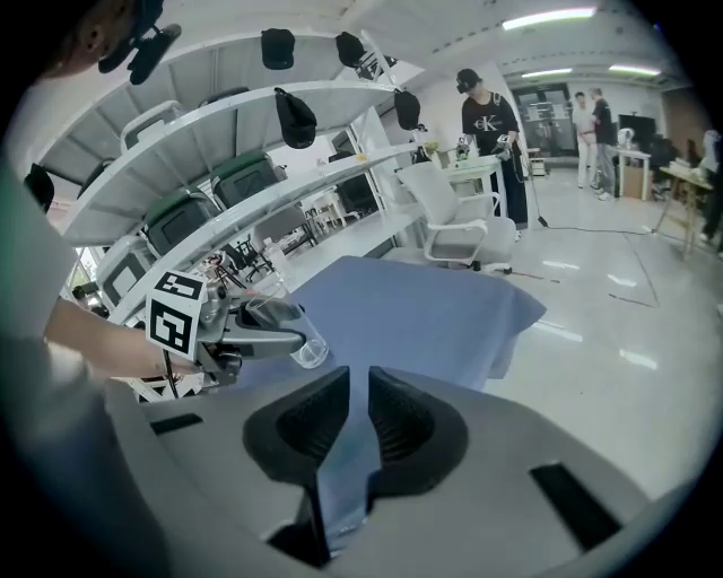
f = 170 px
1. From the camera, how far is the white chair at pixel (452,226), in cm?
74.1 centimeters
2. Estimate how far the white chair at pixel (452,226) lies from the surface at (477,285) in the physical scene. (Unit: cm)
56.3 centimeters
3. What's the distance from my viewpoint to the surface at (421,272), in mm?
406 millimeters
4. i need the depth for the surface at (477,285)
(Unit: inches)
11.7 inches
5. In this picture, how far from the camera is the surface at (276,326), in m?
0.202 meters
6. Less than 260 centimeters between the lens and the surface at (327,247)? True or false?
true
